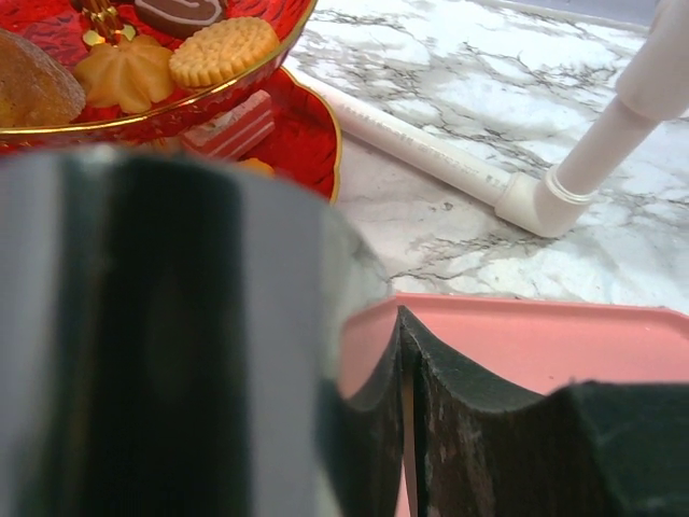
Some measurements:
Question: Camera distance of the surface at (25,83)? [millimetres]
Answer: Looks like 144 millimetres.

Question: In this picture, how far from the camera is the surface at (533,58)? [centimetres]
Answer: It's roughly 40.5 centimetres from the lens.

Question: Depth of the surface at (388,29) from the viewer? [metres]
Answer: 0.414 metres.

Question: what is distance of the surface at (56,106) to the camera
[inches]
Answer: I'd estimate 6.0 inches.

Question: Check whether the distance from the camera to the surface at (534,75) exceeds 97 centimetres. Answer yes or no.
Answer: no

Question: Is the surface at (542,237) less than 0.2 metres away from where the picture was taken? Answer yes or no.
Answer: no

